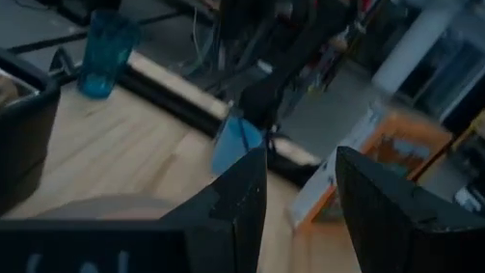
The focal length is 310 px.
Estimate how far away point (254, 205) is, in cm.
8.1
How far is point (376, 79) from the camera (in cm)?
557.5
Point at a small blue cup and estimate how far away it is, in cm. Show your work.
Location: (113, 31)
Edges: (99, 98), (118, 15)
Size in pixels = sqrt((118 - 99)**2 + (98 - 15)**2) = 85 px
Real size ~ 17.1 cm
Distance from the camera = focal length * real size / size in pixels = 310 * 17.1 / 85 = 62.4 cm
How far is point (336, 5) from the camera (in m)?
0.658
